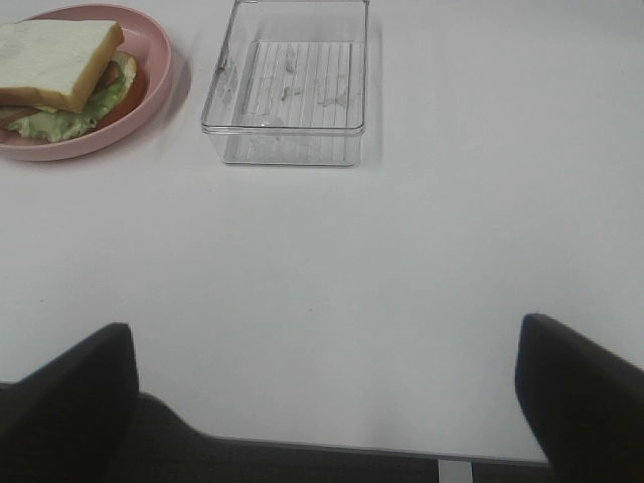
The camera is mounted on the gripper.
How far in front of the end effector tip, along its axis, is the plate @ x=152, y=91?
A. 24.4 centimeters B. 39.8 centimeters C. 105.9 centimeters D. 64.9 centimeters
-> B.
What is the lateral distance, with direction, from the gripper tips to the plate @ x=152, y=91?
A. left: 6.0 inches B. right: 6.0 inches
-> A.
